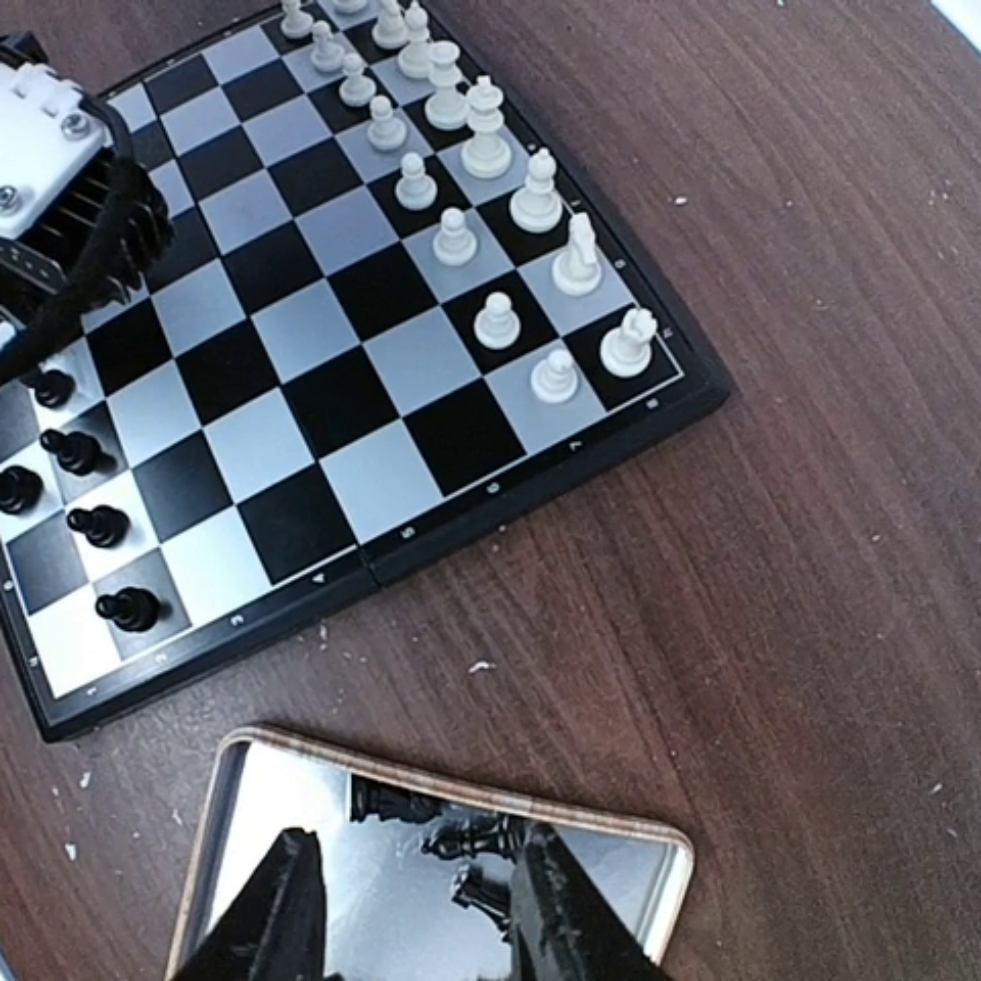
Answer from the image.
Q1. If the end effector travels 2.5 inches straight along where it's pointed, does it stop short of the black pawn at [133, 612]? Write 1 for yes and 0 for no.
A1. 1

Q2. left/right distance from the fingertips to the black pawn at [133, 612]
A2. Left 4 inches.

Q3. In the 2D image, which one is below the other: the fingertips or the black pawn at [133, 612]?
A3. The fingertips.

